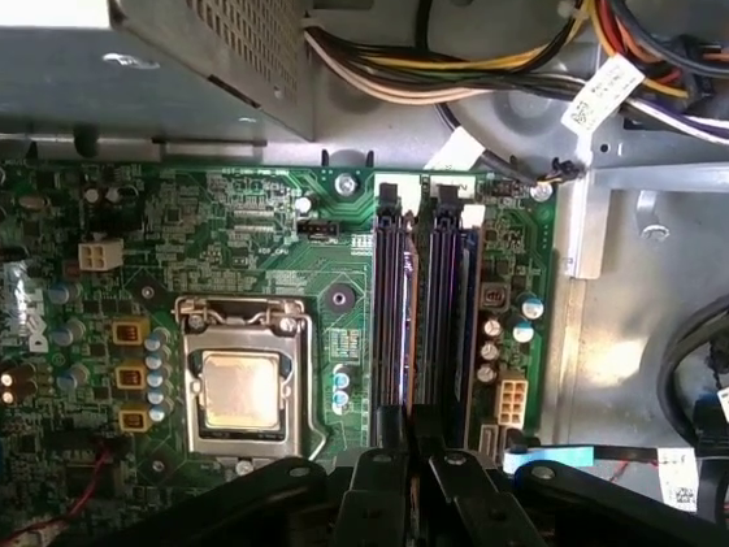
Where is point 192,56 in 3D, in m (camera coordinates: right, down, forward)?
(-0.023, -0.029, 0.068)

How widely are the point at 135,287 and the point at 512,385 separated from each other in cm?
15.0

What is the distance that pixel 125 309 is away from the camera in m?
0.201

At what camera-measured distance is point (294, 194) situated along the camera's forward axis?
193 millimetres

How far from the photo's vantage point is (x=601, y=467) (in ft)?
0.737

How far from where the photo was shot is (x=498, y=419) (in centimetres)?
19.5

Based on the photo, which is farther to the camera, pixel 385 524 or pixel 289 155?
pixel 289 155

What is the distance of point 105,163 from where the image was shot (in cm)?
19.3

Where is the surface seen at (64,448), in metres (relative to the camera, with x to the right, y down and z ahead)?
(-0.126, 0.074, 0.213)

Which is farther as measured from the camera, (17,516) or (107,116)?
(17,516)

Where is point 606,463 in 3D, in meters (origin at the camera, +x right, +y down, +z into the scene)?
(0.107, 0.084, 0.224)

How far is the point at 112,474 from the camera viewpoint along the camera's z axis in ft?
0.705

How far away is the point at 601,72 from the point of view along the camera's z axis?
15.6 centimetres

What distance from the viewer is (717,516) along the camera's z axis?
0.176 metres

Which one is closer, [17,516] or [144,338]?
[144,338]

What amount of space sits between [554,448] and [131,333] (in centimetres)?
17.0

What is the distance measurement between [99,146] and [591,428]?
0.236m

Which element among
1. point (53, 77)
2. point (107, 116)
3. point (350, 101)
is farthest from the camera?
point (350, 101)

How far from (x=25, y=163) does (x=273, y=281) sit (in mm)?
103

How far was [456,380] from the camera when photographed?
0.189 metres

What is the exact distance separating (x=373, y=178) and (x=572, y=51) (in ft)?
0.278

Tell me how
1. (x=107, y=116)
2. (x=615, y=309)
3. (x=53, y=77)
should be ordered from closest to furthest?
(x=53, y=77) → (x=107, y=116) → (x=615, y=309)

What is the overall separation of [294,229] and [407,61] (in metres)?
0.072
